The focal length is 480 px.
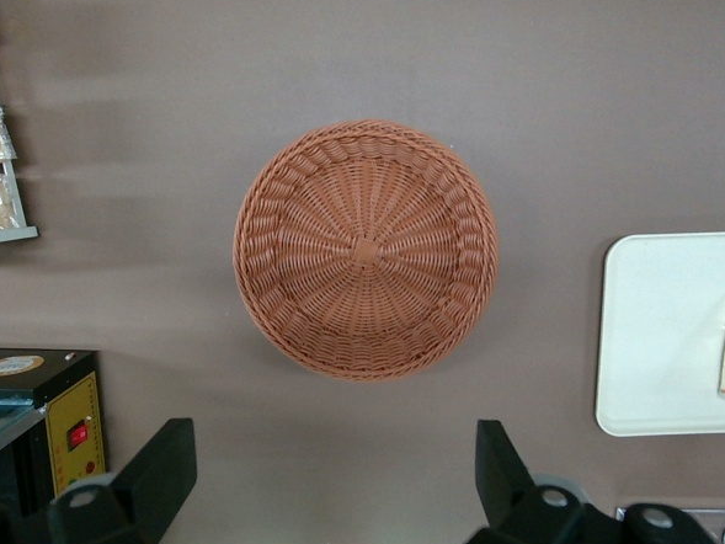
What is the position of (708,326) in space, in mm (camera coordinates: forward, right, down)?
(589, 439, 69)

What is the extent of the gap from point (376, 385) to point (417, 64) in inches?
15.60

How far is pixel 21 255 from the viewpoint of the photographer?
60.3cm

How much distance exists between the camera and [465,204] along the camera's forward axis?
0.532 meters

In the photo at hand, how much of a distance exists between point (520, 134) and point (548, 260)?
0.156m

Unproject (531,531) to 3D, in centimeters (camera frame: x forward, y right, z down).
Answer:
(9.1, 3.3, 5.0)

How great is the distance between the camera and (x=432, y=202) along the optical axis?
55.9 centimetres

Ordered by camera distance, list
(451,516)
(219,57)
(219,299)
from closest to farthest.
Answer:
(219,57) → (219,299) → (451,516)

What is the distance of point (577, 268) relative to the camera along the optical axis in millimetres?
583

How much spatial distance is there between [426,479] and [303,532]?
0.190 m

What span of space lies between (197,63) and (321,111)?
15.2 centimetres

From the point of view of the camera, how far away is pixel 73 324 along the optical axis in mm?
618

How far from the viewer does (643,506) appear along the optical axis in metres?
0.097

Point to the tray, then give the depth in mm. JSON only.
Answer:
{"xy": [667, 342], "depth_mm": 595}

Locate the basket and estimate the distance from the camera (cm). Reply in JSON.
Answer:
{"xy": [366, 248], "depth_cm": 57.3}

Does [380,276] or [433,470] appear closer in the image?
[380,276]

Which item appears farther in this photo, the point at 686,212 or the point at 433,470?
the point at 433,470

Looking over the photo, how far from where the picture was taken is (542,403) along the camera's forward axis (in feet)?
2.031

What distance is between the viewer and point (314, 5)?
537mm
